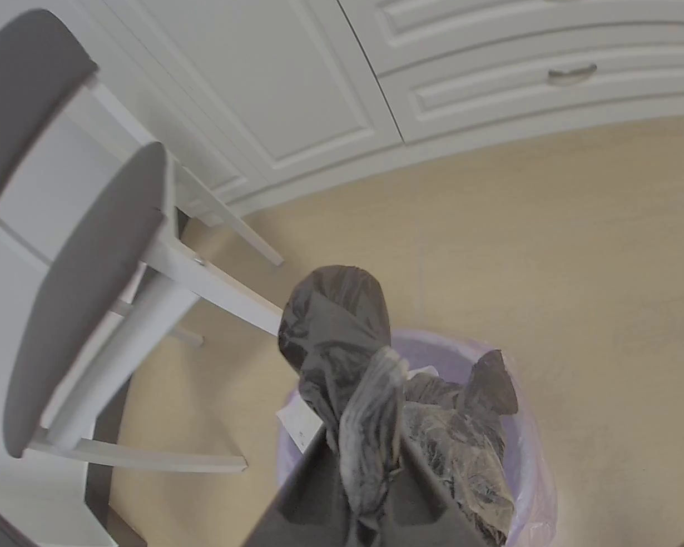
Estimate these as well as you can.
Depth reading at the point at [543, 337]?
Close to 39.2 centimeters.

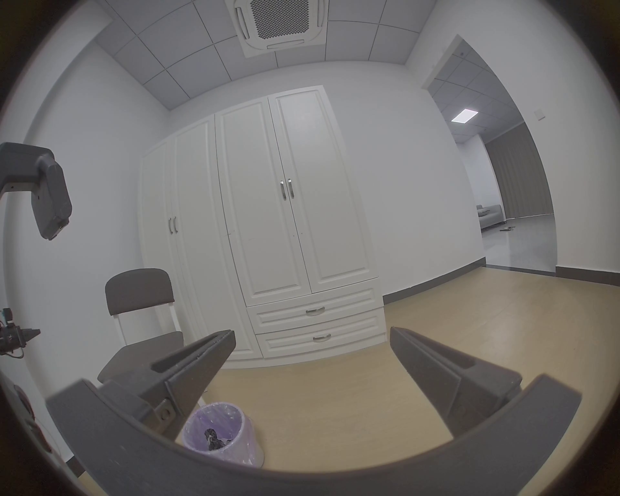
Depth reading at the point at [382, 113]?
Close to 140.5 centimeters.

